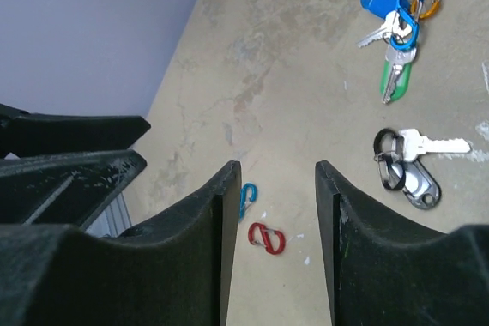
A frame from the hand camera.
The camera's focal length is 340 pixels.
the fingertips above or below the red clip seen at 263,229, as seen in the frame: above
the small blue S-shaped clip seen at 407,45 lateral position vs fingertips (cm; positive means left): -9.8
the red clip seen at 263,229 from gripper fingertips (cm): 19.9
